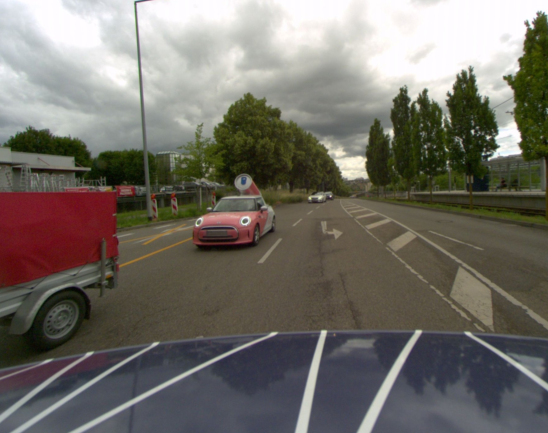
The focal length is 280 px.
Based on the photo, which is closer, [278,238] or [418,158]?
[278,238]

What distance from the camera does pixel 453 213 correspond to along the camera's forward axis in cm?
1352

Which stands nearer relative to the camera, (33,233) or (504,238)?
(33,233)

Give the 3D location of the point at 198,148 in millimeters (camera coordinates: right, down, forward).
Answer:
(-5061, -4815, 20496)

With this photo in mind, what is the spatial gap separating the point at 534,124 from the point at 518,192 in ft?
51.3

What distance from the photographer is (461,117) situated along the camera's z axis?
44.2 feet

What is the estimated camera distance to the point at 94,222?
4.04 metres

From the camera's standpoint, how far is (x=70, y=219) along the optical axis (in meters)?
3.76

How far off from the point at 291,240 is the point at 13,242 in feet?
22.7

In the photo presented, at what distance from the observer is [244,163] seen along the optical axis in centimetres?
2642

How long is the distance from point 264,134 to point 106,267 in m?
23.8

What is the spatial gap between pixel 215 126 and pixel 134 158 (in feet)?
165

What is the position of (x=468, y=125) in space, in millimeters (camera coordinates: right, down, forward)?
(10588, -4885, 13217)

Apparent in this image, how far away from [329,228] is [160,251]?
6118 mm

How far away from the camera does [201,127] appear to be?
20.1m

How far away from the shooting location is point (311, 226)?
12448mm

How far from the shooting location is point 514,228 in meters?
8.81

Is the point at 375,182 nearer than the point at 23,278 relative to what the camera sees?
No

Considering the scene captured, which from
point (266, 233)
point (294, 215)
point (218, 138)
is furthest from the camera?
point (218, 138)

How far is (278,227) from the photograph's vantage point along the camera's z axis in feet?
42.1

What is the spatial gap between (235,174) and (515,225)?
23.1m

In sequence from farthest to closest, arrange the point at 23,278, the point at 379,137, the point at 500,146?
the point at 379,137 → the point at 500,146 → the point at 23,278

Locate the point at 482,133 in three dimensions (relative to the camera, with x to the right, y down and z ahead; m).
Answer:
(11.35, -4.48, 13.15)
